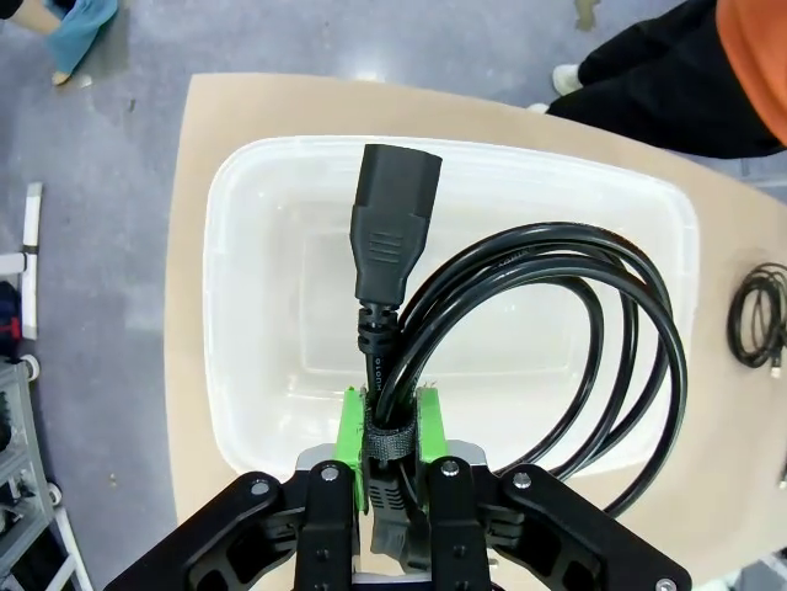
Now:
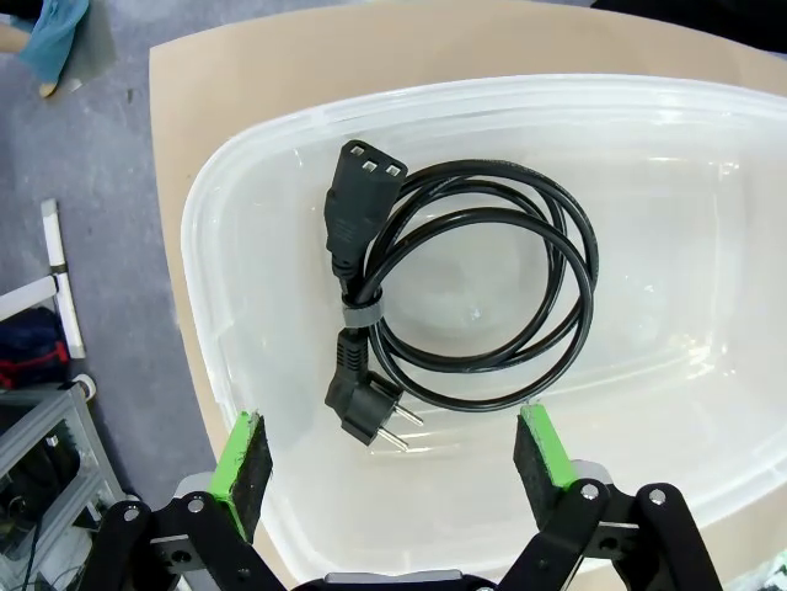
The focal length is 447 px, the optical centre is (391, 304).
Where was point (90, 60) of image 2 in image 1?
[104, 63]
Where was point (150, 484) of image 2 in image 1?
[72, 474]
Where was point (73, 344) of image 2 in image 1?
[27, 323]
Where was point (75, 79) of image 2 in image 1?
[87, 76]
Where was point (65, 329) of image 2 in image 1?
[23, 308]
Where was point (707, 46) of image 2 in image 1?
[596, 138]
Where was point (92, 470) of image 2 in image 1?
[21, 448]
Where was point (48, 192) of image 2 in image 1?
[37, 175]
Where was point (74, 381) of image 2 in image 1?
[21, 358]
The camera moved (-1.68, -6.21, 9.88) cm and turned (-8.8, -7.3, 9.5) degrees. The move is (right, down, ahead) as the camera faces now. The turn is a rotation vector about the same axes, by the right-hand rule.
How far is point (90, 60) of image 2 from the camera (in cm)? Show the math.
Match in image 1: (104, 63)
Lens distortion: too large to triangulate
Depth ≈ 95.9 cm
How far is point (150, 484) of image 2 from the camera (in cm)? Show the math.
Match in image 1: (72, 474)
Lens distortion: too large to triangulate
Depth ≈ 133.7 cm
